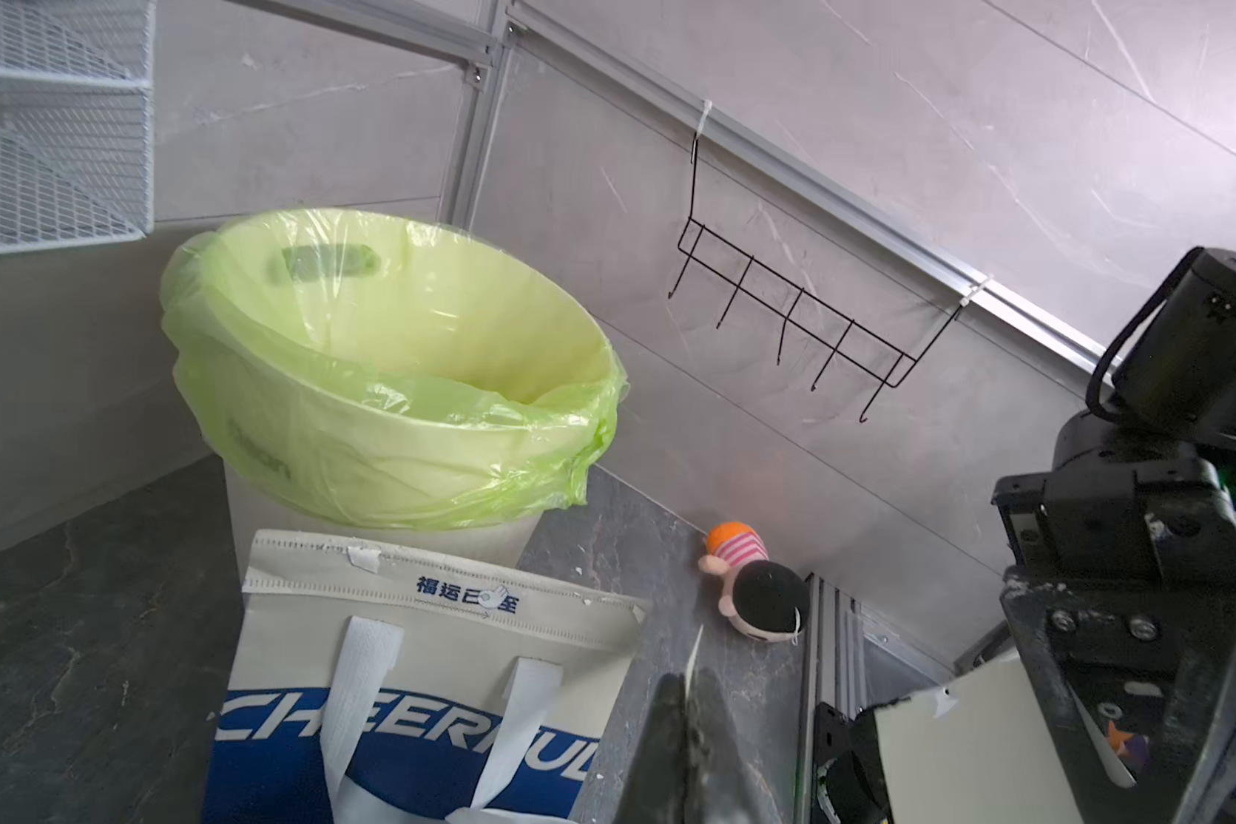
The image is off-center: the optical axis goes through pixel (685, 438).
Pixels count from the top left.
(1) What are the camera-frame x, y, z coordinates of the plush toy, in mm? The axes are x forward, y left, z up.
Solution: 636, -100, -202
